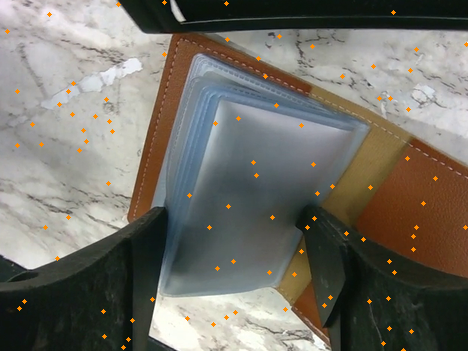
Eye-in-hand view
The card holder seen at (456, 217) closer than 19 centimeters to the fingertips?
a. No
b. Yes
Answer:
b.
